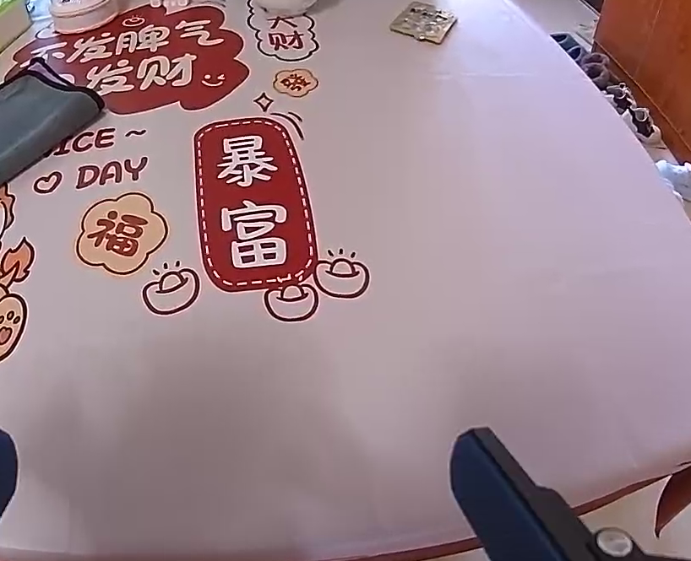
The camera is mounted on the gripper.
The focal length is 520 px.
Give me the depth of point [149, 298].
A. 13 cm
B. 27 cm
C. 38 cm
D. 19 cm
=> C
Report the point-to-point distance between point [109, 277] and point [358, 457].
A. 49 cm
B. 24 cm
=> B
From this vantage point, how far off is point [361, 57]?
A. 233 cm
B. 60 cm
C. 94 cm
D. 148 cm
=> B
